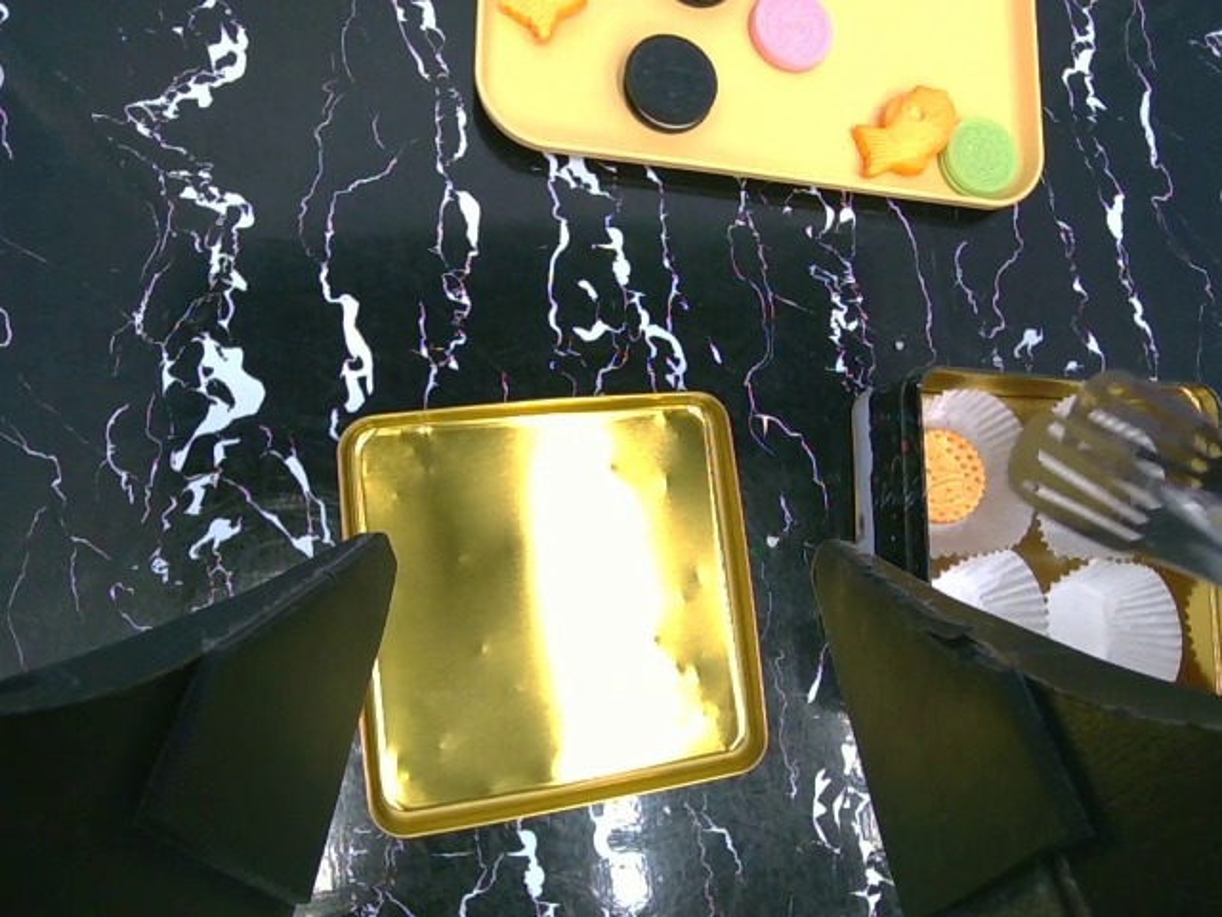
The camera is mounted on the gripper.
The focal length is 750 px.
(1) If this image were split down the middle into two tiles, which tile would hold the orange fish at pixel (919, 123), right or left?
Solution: right
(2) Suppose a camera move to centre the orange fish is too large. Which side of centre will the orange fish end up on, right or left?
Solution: left
